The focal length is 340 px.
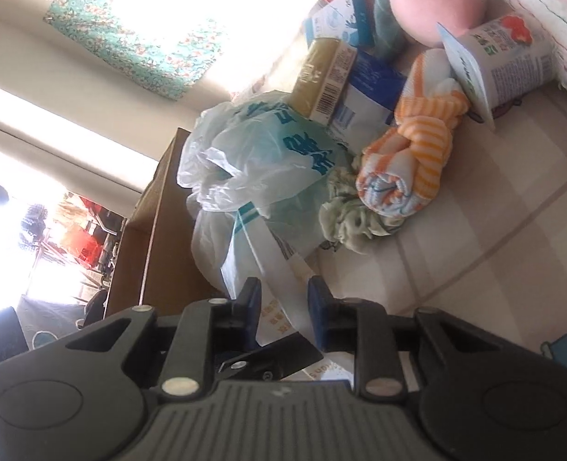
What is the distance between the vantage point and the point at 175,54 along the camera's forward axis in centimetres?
179.3

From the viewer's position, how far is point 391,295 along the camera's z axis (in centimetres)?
23.0

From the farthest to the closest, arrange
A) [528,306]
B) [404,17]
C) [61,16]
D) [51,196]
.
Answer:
[51,196], [61,16], [404,17], [528,306]

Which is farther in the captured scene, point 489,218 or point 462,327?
point 489,218

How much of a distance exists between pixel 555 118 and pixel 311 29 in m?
0.331

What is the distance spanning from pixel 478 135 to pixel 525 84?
0.051 meters

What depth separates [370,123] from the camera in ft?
0.848

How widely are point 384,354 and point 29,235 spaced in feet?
9.002

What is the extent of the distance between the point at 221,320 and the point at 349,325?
3.6cm

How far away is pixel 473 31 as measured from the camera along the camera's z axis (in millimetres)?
166

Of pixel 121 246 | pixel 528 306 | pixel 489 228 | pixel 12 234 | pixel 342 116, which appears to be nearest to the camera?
pixel 528 306

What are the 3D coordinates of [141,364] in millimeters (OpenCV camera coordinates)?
(-33, 32, 73)

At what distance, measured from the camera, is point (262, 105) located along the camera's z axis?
0.323m

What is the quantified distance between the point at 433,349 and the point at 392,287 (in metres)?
0.167

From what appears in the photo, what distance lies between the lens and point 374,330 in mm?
81

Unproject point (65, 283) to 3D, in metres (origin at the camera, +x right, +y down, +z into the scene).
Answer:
(-1.809, 0.475, 2.443)

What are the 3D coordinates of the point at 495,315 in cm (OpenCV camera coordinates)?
(11.6, 4.9, 16.1)

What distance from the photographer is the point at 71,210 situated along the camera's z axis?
2682 millimetres

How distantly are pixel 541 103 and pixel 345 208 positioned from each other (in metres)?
0.160

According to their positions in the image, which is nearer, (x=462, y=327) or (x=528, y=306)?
(x=462, y=327)

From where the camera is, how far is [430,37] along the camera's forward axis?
212 mm

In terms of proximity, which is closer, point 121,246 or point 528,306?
point 528,306

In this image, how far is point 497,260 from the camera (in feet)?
0.557
